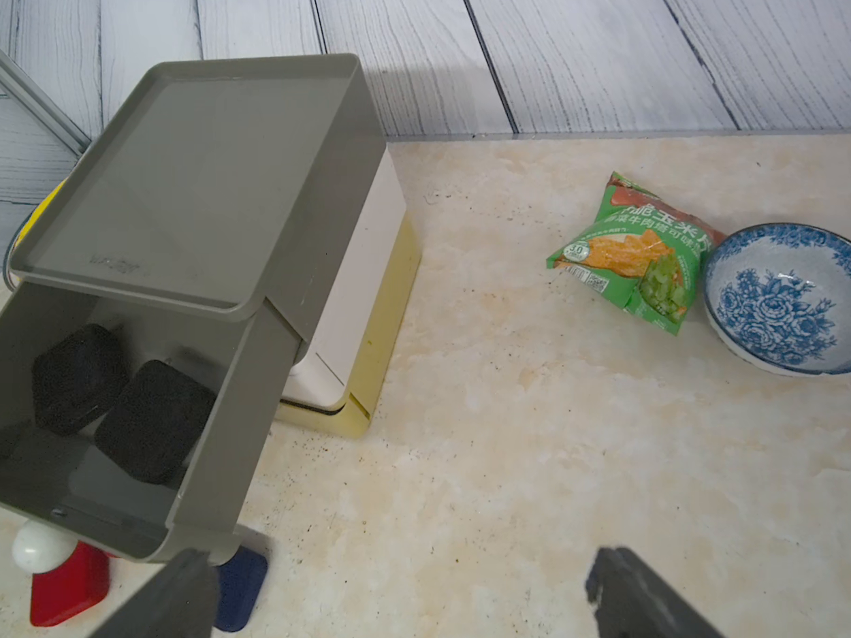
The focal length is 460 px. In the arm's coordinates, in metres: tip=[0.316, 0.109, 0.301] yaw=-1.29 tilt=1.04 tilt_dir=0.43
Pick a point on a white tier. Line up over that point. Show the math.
White tier: pixel (360, 284)
Where the gripper would land: (501, 588)
Offset right in the image ≈ -0.083 m
Offset up in the image ≈ 0.188 m
Image right, in the arm's axes = (cos(yaw), sin(yaw)) = (cos(-1.29), sin(-1.29)) = (0.277, -0.961)
Image up, in the arm's axes = (-sin(yaw), cos(yaw)) = (0.961, 0.277)
Move = offset right × image right + offset up × image up = -0.083 × (0.277, -0.961) + 0.188 × (0.961, 0.277) = (0.158, 0.132) m
New position = tip + move = (0.316, 0.109) + (0.158, 0.132) = (0.474, 0.241) m
Length of the move = √(0.158² + 0.132²) = 0.206 m
Lined up already (within 0.02 m)? 0.206 ≥ 0.02, so no
